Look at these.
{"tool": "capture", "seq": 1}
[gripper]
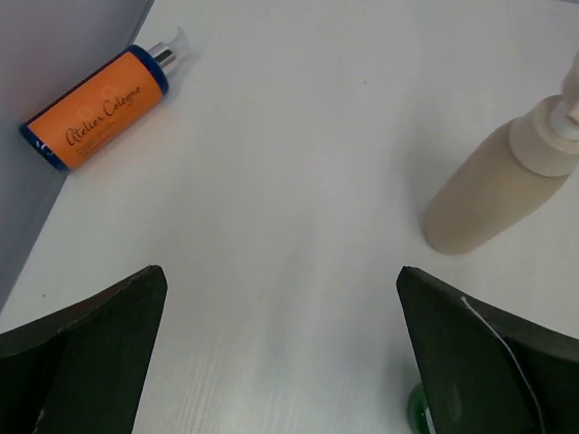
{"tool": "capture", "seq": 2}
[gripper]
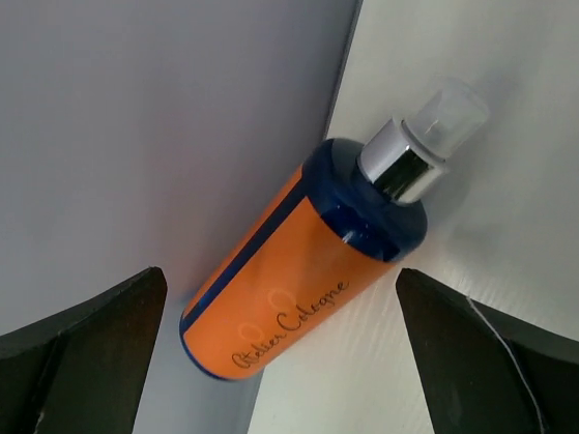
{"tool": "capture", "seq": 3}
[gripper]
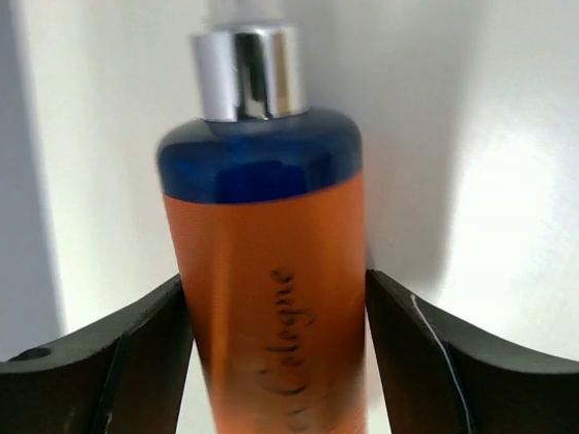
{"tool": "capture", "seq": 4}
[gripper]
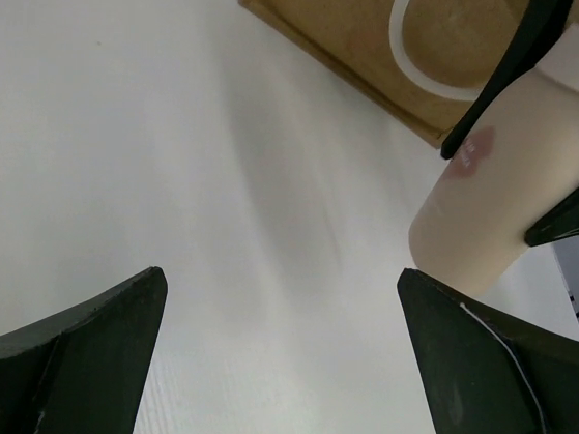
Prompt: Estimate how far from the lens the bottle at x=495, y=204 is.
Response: 22.8 cm

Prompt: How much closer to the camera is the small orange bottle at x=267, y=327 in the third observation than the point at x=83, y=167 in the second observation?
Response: 6.3 cm

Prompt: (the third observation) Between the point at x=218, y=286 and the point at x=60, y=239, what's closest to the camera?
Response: the point at x=218, y=286

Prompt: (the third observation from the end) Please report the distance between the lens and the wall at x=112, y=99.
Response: 16.1 cm

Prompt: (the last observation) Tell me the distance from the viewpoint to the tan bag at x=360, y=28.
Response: 44.5 cm

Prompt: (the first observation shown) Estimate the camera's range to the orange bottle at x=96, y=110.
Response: 37.2 cm

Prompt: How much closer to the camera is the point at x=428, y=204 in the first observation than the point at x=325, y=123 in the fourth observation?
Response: 7.1 cm

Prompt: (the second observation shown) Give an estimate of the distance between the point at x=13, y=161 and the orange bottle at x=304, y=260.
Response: 11.3 cm

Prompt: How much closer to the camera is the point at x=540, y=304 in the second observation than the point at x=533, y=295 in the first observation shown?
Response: 21.8 cm

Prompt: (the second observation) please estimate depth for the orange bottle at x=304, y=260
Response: 15.3 cm

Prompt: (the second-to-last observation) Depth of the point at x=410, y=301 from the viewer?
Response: 10.7 cm

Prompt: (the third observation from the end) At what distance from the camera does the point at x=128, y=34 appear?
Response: 15.5 cm

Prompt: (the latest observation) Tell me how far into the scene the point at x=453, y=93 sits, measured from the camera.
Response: 42.2 cm

